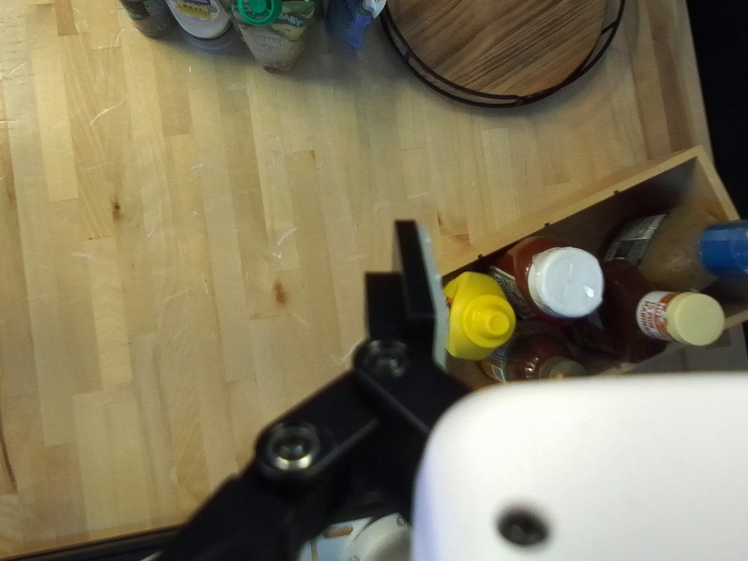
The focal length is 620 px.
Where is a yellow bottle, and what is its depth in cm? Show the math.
Location: (480, 329)
Edge pixels: (478, 273), (482, 359)
Span in the image = sqrt((482 - 478)**2 + (359 - 273)**2) = 86 px
Real span ~ 6.6 cm
Depth = focal length * real span / span in the image = 620 * 6.6 / 86 = 47.6 cm
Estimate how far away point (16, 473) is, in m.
0.565
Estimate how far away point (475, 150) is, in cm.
62.0
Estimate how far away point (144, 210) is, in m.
0.589
